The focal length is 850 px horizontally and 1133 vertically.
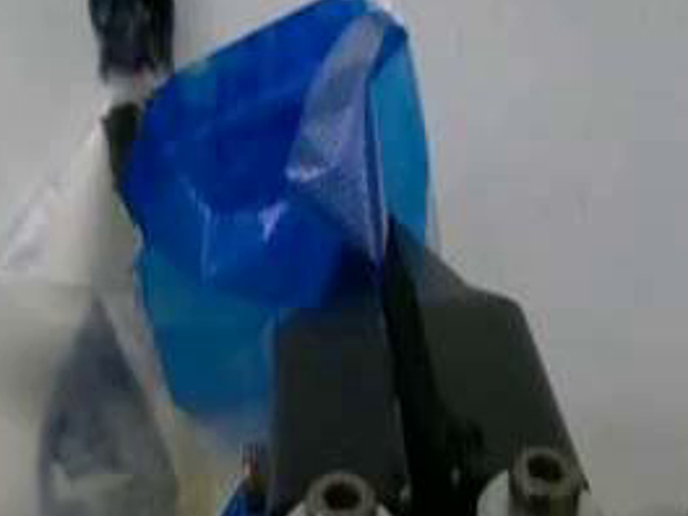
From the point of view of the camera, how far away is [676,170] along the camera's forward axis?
18.46 inches

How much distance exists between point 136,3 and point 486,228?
21.5cm

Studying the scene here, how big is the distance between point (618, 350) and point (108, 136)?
304 millimetres

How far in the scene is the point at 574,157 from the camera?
1.548 feet

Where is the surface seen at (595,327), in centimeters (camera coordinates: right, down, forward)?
(14.3, 3.0, 49.2)

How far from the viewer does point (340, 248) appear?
0.432 feet

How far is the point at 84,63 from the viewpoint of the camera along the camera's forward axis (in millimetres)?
483

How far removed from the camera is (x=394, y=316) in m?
0.123

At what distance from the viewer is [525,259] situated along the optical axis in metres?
0.487

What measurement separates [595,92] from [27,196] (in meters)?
0.331

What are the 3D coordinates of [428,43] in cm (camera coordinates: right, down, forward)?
(4.5, -8.7, 46.4)

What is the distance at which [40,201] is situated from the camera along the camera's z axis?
0.494 meters

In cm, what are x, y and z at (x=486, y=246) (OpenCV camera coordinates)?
(8.0, -0.5, 48.7)

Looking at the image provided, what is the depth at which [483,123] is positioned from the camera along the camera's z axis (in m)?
0.472

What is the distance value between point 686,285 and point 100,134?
335 mm

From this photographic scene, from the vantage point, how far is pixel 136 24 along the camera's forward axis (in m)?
0.458
